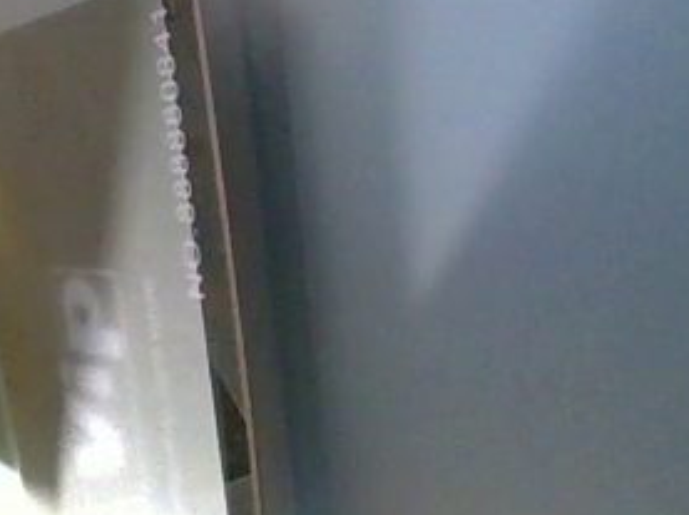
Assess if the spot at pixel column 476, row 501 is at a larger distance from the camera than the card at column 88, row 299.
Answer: No
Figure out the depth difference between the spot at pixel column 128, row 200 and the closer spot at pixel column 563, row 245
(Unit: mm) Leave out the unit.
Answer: 24
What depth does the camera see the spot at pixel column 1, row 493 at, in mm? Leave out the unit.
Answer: 140
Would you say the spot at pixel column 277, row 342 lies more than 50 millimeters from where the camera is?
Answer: Yes
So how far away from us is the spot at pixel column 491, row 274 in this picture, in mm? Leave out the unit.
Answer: 90
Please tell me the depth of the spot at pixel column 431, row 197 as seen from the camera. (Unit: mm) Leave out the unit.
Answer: 93
